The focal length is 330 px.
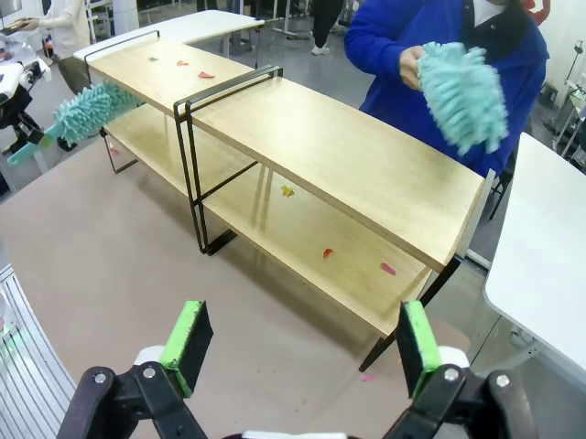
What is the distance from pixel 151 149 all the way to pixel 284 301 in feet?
1.429

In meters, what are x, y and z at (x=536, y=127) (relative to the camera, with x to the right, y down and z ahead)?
(2.908, -1.183, 3.099)

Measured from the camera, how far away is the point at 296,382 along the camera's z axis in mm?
539

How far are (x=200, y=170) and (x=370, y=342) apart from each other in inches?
18.70

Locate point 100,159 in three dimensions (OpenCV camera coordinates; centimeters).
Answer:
(-59.2, -20.3, 88.0)

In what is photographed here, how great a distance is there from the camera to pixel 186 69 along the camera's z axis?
557 millimetres

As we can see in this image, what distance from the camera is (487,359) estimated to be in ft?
4.296

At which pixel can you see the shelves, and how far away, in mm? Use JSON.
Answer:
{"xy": [348, 147], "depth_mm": 423}

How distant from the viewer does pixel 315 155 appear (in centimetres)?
40.3

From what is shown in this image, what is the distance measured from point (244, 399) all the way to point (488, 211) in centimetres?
216.9

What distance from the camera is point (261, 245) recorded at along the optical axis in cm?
53.2

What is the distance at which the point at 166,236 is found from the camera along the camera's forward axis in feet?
2.367

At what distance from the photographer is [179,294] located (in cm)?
63.0

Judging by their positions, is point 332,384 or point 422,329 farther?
point 332,384

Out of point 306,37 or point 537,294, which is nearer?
point 537,294

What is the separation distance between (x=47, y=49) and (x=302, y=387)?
4.627 m

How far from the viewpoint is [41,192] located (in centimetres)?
77.0

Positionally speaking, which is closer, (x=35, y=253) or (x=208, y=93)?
(x=208, y=93)
